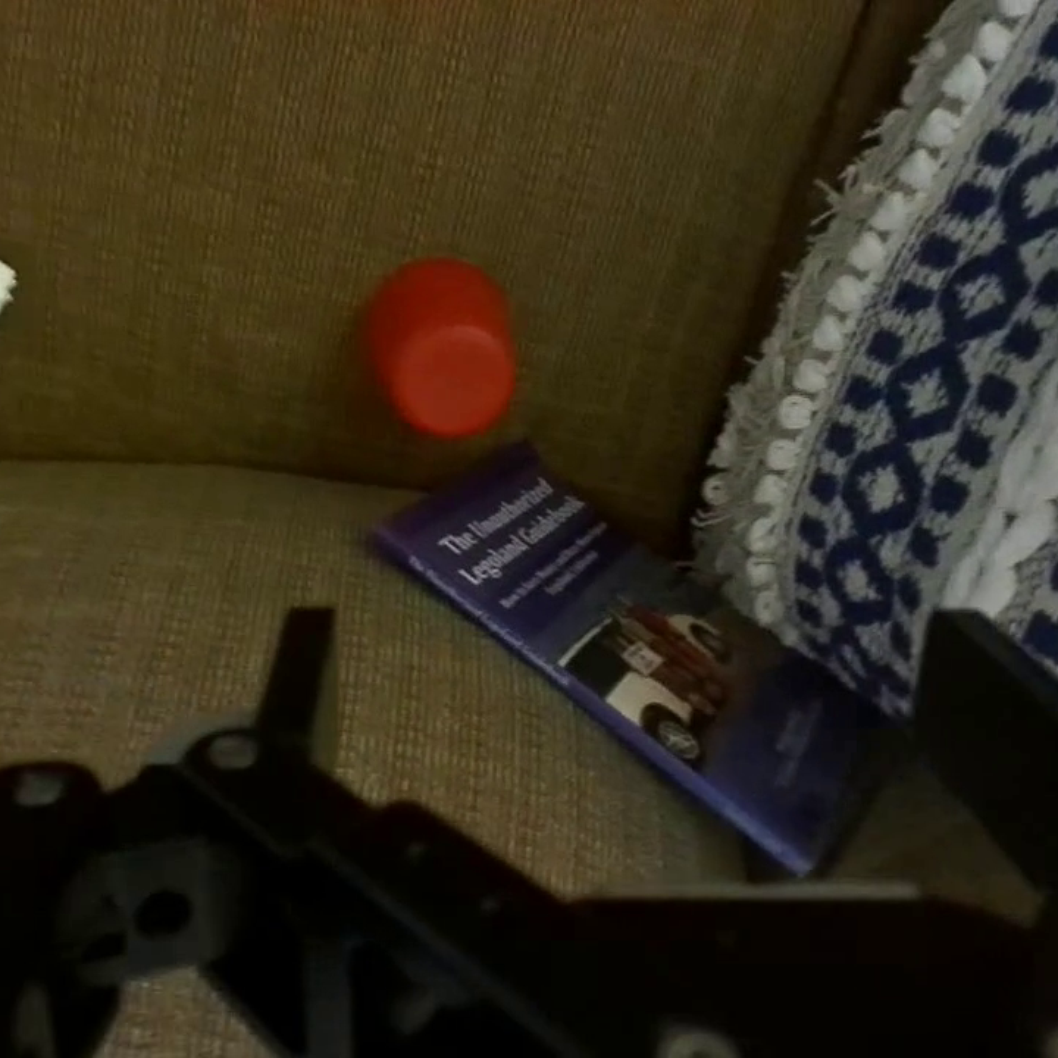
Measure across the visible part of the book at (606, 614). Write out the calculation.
True span ≈ 23.7 cm
Opposite edges: (445, 489), (858, 810)
Span in the image = √((858 − 445)² + (810 − 489)²) = 523 px
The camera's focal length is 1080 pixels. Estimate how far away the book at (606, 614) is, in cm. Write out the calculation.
Distance from the camera = focal length × true span ÷ span in the image = 1080 × 23.7 ÷ 523 = 48.9 cm
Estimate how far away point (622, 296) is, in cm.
55.7
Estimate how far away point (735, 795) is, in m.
0.432
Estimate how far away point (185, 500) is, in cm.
51.8
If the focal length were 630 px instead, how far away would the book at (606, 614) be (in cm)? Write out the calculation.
Distance from the camera = focal length × true span ÷ span in the image = 630 × 23.7 ÷ 523 = 28.5 cm
